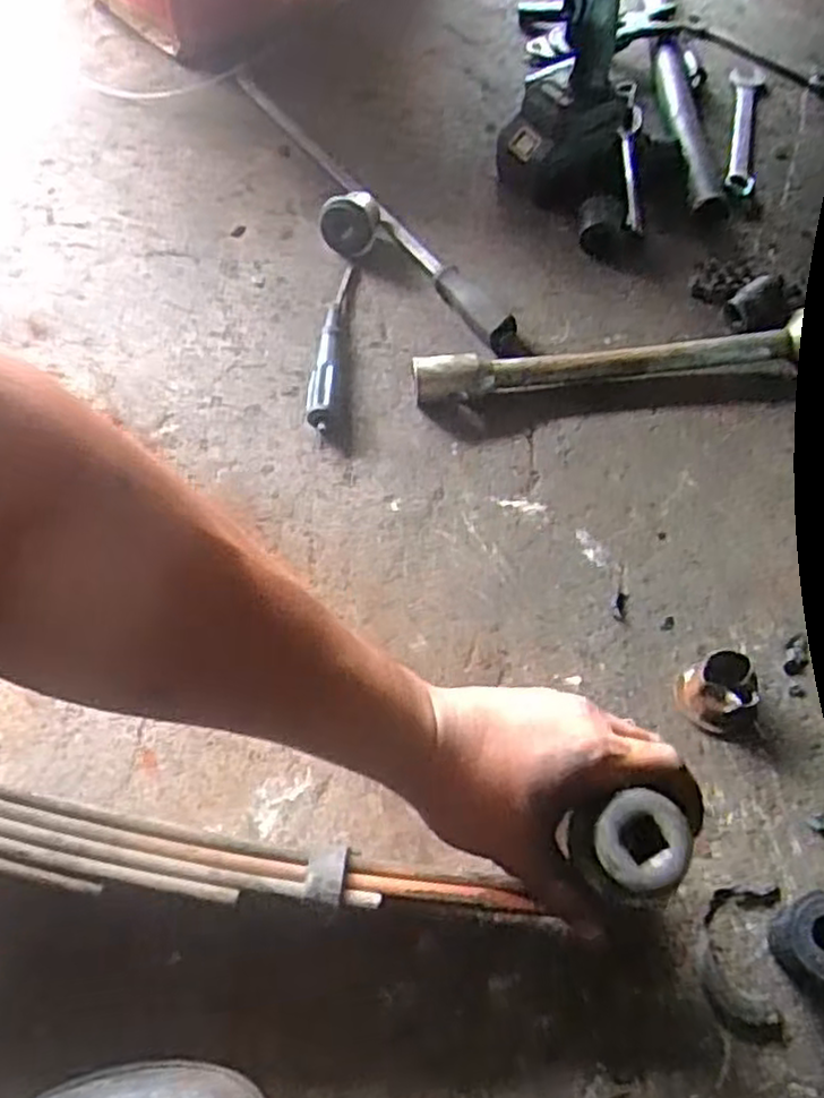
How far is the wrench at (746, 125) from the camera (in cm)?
90.4
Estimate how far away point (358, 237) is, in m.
0.75
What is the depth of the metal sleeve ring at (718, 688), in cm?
56.2
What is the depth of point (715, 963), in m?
0.49
